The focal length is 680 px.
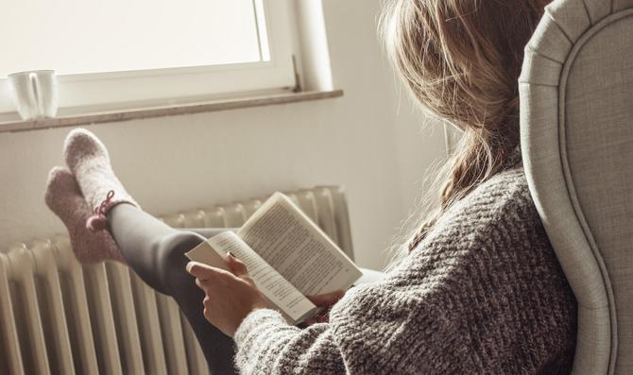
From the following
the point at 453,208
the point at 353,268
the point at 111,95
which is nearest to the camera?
the point at 453,208

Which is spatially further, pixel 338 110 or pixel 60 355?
pixel 338 110

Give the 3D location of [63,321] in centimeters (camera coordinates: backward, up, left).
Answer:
(-136, -27, 50)

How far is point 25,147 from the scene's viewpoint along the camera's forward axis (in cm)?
144

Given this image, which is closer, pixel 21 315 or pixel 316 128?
pixel 21 315

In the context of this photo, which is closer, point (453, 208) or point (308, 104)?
point (453, 208)

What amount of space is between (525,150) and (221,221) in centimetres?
112

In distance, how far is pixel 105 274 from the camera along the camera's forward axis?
1.42 metres

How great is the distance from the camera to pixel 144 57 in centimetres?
174

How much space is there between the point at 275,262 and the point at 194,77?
0.84 m

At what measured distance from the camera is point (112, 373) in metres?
1.42

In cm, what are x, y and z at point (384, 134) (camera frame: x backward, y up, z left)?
(-207, 16, -21)

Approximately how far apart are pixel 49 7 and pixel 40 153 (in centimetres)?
36

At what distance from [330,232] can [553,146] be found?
4.11ft

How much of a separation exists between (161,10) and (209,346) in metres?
1.04

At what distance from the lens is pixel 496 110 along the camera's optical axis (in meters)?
0.71

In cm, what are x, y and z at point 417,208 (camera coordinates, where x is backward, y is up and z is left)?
(-214, -7, -32)

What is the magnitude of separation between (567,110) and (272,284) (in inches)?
23.4

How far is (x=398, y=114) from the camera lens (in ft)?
6.83

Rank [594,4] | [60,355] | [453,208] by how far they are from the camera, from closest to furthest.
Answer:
[594,4] → [453,208] → [60,355]

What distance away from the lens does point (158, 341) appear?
148 cm

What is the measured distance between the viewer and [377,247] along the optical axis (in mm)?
2074

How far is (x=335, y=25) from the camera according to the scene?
192 cm
